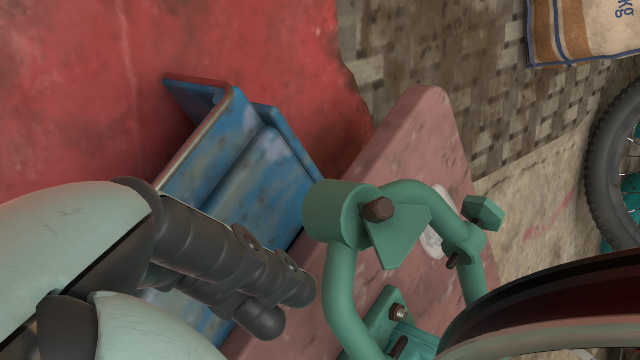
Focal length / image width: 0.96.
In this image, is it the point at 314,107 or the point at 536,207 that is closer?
the point at 314,107

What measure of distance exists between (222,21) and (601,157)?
82.7 centimetres

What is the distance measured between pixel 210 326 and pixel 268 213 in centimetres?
7.6

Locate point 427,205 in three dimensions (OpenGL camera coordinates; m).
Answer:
(0.040, -0.010, -0.231)

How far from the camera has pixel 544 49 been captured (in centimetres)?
78.3

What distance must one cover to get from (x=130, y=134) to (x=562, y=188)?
831 millimetres

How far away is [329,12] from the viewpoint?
0.514 m

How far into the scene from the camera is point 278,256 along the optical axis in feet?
0.548

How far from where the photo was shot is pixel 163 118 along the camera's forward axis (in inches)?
16.26

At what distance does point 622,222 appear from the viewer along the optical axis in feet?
3.390

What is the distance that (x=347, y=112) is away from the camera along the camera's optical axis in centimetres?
55.9

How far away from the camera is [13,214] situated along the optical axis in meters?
0.085

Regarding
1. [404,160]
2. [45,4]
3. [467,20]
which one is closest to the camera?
[45,4]

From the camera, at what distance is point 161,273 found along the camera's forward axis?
0.151 meters

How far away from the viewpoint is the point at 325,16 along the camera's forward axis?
0.512m

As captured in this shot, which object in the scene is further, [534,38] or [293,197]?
[534,38]

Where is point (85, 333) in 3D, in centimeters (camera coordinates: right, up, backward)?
(-2.8, -1.8, -7.4)

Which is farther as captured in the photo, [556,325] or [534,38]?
[534,38]

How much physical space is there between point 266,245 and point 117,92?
0.134m

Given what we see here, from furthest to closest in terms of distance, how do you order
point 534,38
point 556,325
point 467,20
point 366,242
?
point 534,38
point 467,20
point 366,242
point 556,325

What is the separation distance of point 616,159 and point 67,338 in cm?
111.1

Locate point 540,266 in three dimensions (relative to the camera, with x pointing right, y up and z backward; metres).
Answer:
(0.370, -0.145, -1.031)

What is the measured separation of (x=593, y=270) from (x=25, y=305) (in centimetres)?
17.5
